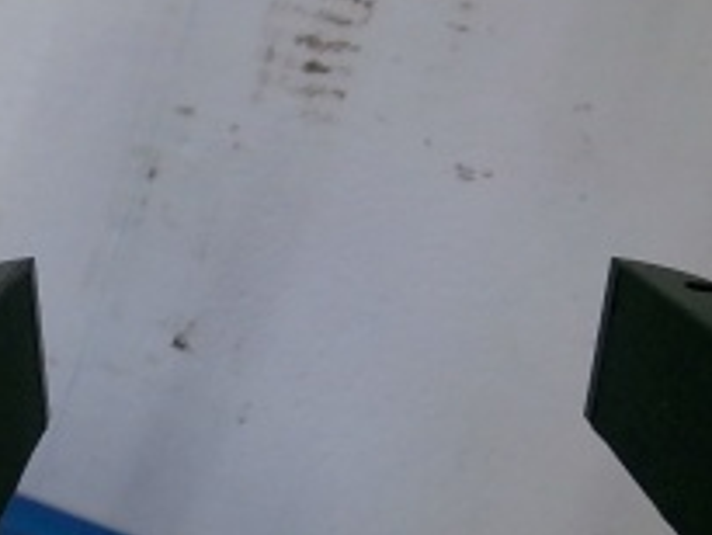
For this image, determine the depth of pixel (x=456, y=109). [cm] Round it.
34
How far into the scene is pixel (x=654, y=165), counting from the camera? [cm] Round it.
35
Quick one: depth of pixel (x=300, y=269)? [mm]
329
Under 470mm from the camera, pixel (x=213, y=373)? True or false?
true
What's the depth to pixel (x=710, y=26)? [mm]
355
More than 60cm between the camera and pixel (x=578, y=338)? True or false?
false
